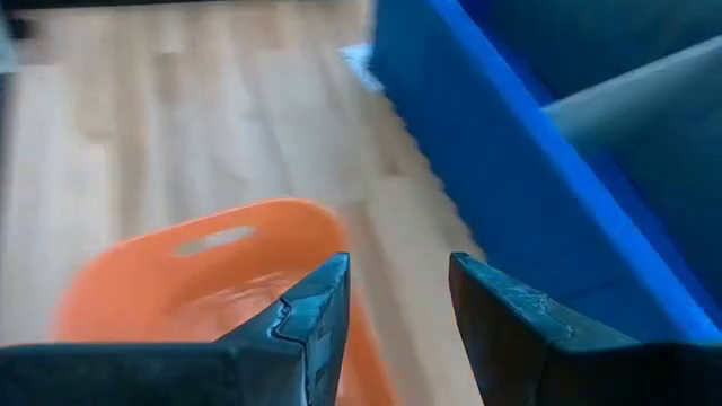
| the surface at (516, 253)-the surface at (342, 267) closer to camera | surface at (342, 267) |
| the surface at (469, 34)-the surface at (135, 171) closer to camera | surface at (469, 34) |
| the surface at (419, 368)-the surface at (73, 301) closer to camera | surface at (73, 301) |
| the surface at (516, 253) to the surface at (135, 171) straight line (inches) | 15.5 |
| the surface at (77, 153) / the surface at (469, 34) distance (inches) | 16.1 |
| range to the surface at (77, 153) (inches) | 15.0 |
